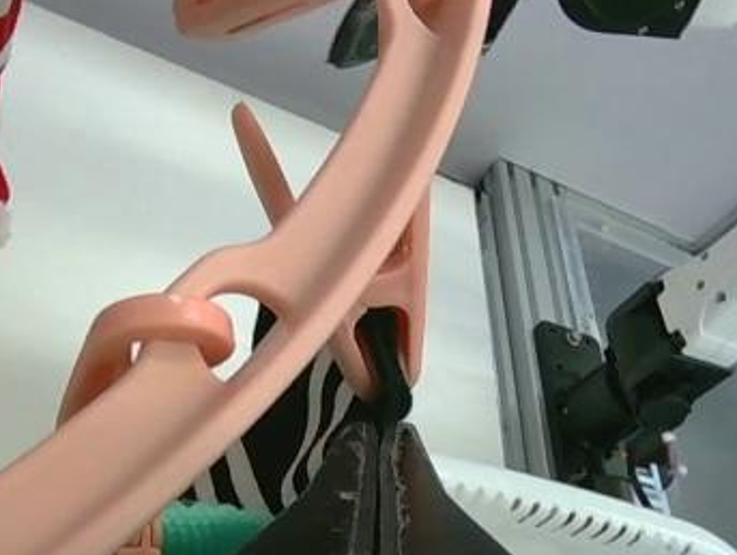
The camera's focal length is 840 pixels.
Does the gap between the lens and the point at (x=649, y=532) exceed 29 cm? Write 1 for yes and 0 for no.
1
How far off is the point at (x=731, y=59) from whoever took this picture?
81.0 cm.
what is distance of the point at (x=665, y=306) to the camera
60.2 cm.
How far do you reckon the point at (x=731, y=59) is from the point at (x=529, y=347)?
34.7 cm.
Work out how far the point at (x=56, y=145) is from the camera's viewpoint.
60.6 cm.
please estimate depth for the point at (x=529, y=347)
73.1 cm.
